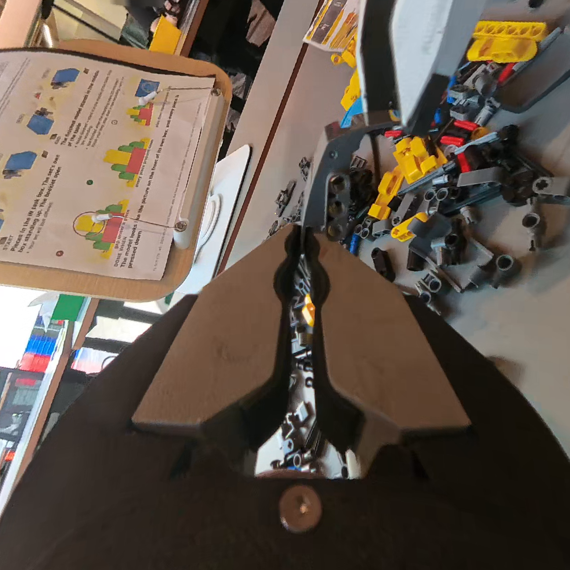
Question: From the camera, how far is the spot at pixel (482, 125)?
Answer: That's 182 mm.

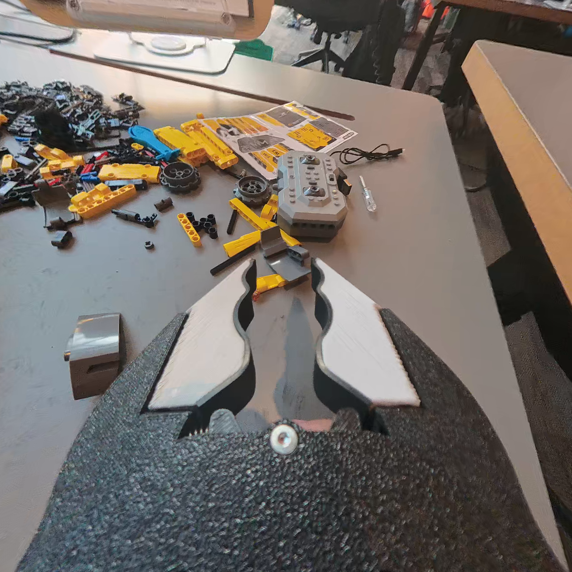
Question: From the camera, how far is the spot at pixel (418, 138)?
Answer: That's 370 mm.

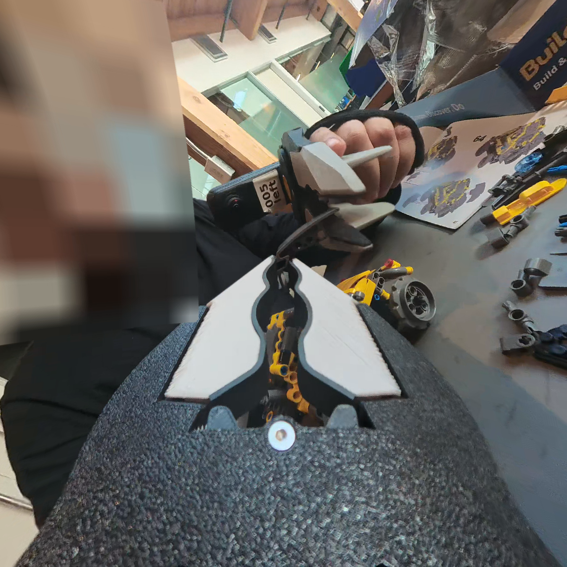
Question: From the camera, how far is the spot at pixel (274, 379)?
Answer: That's 163 mm.

